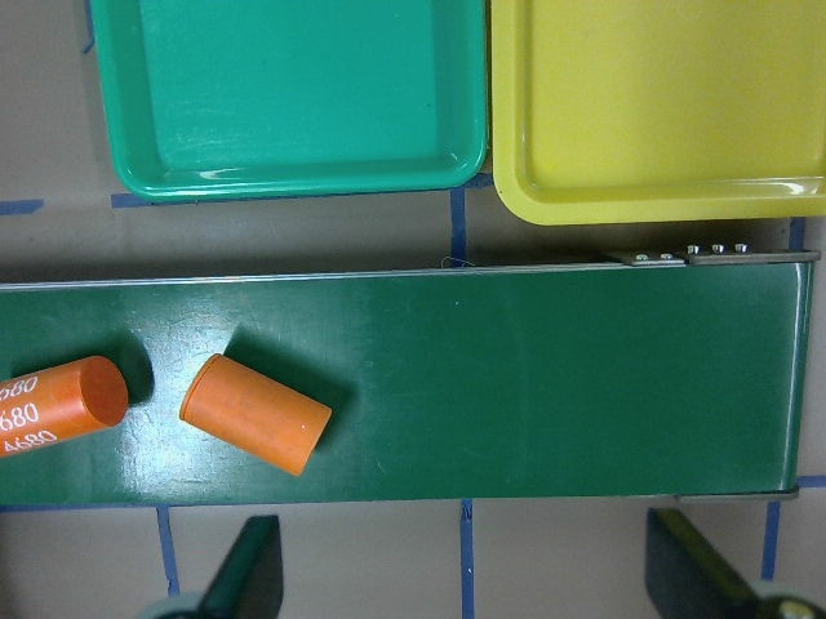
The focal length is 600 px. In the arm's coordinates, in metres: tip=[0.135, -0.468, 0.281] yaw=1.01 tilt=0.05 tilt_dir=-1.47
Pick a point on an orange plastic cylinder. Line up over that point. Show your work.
Orange plastic cylinder: at (234, 402)
Spot straight below the gripper: (450, 351)
Gap right in the picture ≈ -0.131 m
Gap up in the picture ≈ -0.025 m
Picture right, in the arm's axes = (cos(yaw), sin(yaw)) = (cos(1.01), sin(1.01)) = (0.532, 0.847)
Picture up, in the arm's axes = (-sin(yaw), cos(yaw)) = (-0.847, 0.532)
Move = gap right × picture right + gap up × picture up = -0.131 × (0.532, 0.847) + (-0.025) × (-0.847, 0.532) = (-0.049, -0.124) m
Target = tip + move = (0.135, -0.468) + (-0.049, -0.124) = (0.086, -0.592) m
Distance to move = √((-0.049)² + (-0.124)²) = 0.133 m
Lined up before the move (within 0.02 m)? 0.133 ≥ 0.02, so no
